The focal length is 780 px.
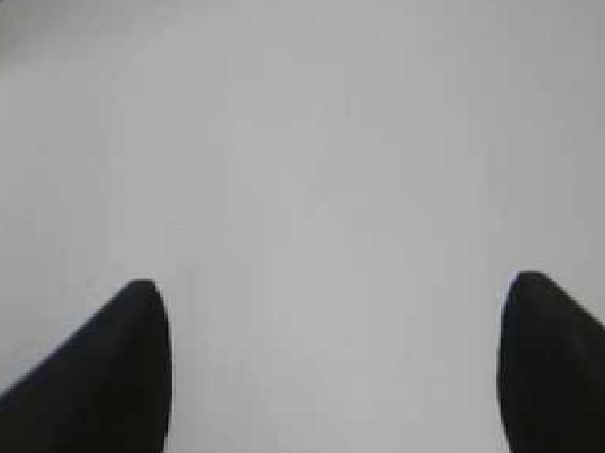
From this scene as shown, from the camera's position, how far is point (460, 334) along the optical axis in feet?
1.071

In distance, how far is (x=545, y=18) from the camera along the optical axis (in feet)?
1.378

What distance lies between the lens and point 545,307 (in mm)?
104

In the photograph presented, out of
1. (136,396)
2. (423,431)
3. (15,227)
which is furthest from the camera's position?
(15,227)

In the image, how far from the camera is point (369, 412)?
314 mm

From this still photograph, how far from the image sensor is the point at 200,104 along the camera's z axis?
1.368ft

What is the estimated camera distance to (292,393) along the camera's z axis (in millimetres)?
322

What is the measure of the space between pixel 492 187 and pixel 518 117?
46 mm

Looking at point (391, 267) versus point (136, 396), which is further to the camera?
point (391, 267)

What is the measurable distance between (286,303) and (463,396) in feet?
0.278

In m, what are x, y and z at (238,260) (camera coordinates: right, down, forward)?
(-0.029, 0.015, 0.360)

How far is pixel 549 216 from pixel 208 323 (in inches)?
6.30

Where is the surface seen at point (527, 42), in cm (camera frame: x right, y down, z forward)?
(12.1, -9.9, 41.2)

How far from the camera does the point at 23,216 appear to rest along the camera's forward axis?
0.391 meters

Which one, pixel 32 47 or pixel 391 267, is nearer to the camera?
pixel 391 267

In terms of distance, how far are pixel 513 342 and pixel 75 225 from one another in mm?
306

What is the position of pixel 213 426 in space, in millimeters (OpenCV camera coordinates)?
(-35, 79, 319)

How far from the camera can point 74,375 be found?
9.2 centimetres

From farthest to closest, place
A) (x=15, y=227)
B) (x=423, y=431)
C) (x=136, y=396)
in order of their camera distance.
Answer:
(x=15, y=227)
(x=423, y=431)
(x=136, y=396)

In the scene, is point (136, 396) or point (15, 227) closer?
point (136, 396)

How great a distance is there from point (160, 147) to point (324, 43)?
108mm

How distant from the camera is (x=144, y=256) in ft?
1.209

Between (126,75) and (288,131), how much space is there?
0.103 metres
